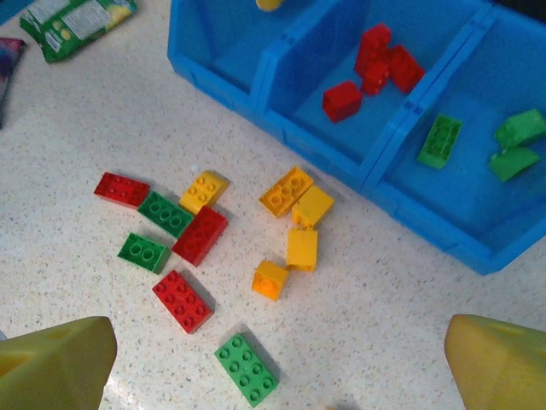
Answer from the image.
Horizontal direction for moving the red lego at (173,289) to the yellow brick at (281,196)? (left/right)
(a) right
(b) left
a
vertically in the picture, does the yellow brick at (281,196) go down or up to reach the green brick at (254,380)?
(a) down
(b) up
a
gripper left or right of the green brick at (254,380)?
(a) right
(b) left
a
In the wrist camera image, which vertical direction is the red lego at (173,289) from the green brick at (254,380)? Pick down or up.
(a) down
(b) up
b
